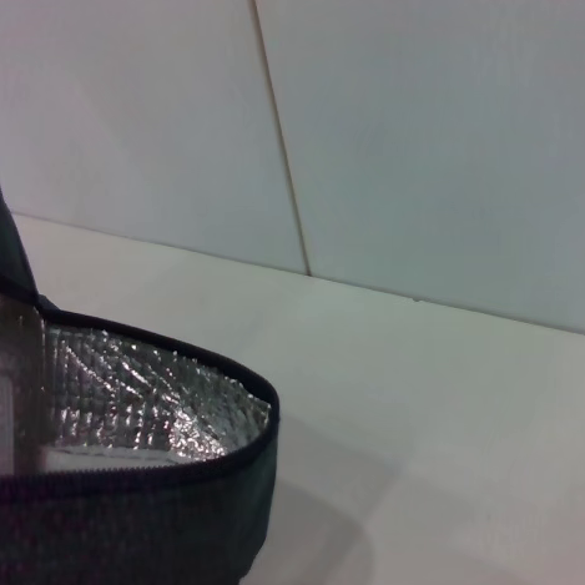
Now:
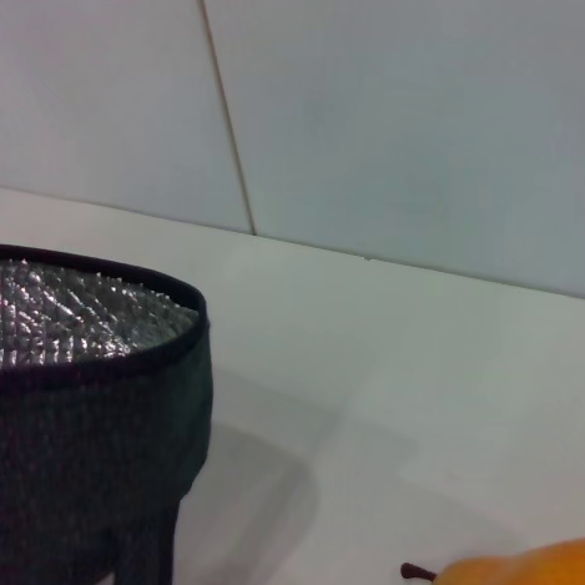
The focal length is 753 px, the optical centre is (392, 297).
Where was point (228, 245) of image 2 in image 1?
[287, 287]
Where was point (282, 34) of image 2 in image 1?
[338, 94]
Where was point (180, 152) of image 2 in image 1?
[242, 199]
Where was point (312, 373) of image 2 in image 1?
[367, 419]
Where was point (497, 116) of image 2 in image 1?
[544, 172]
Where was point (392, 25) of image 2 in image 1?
[442, 87]
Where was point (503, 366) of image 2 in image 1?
[552, 414]
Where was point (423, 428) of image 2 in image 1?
[473, 478]
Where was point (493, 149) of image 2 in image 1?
[541, 202]
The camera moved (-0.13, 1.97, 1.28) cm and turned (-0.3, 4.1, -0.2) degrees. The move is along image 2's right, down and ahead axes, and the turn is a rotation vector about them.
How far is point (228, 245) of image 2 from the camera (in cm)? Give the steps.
In image 1: (287, 287)
Lens distortion: small
Corrected for the turn = (287, 287) rotated by (0.3, -4.1, 0.2) degrees = (231, 282)
Parallax in y = 282 − 245 = 37 px
Pixels from centre = 282 − 297 = -15 px
Depth = (focal length × move down − pixels from centre × move ahead) ÷ parallax = (753 × 1.97 − (-15) × 1.28) ÷ 37 = (1483.41 − (-19.2)) ÷ 37 = 1502.61 ÷ 37 = 40.6 cm
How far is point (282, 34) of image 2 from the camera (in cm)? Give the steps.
In image 1: (338, 94)
Lens distortion: small
Corrected for the turn = (338, 94) rotated by (0.3, -4.1, 0.2) degrees = (284, 88)
Parallax in y = 88 − 34 = 54 px
Pixels from centre = 88 − 297 = -209 px
Depth = (focal length × move down − pixels from centre × move ahead) ÷ parallax = (753 × 1.97 − (-209) × 1.28) ÷ 54 = (1483.41 − (-267.52)) ÷ 54 = 1750.93 ÷ 54 = 32.4 cm
